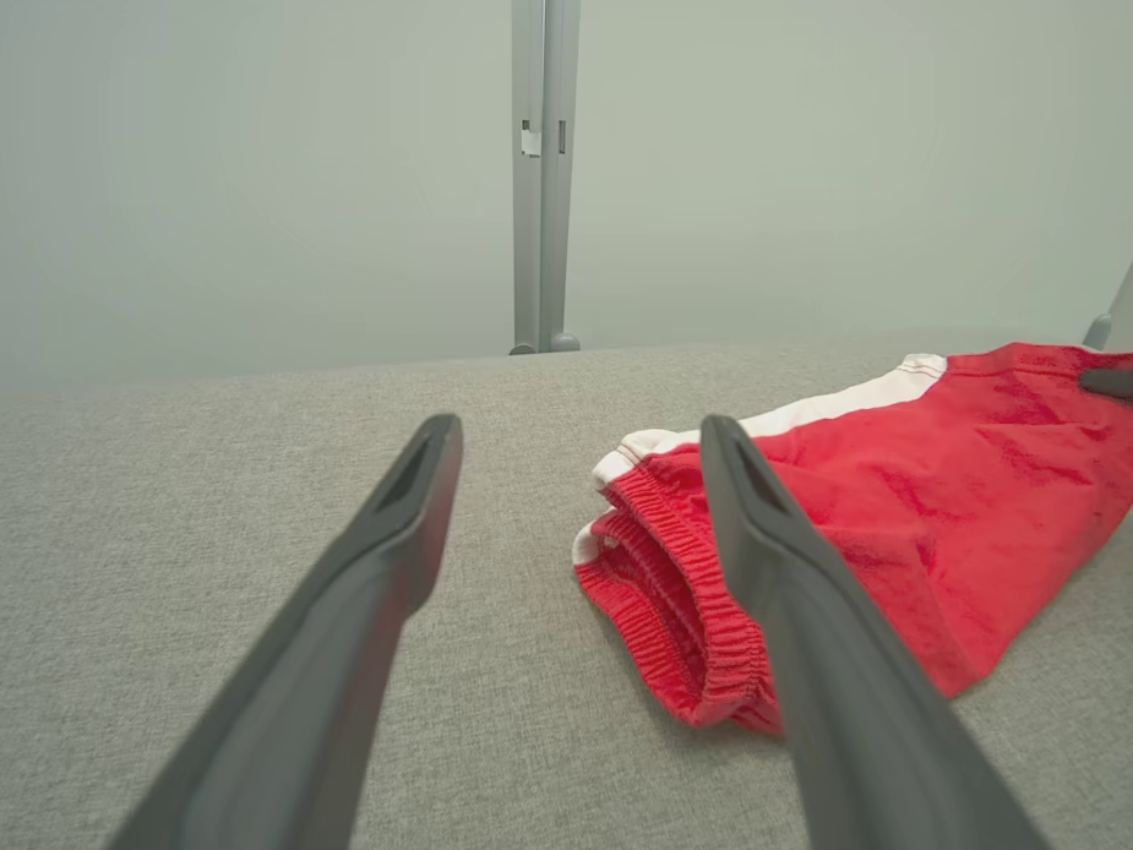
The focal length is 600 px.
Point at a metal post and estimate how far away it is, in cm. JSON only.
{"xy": [529, 163], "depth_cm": 67.9}
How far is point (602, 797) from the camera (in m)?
0.18
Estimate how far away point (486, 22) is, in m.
0.60
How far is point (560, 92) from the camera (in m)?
0.66
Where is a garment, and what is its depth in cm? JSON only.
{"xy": [942, 496], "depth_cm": 28.8}
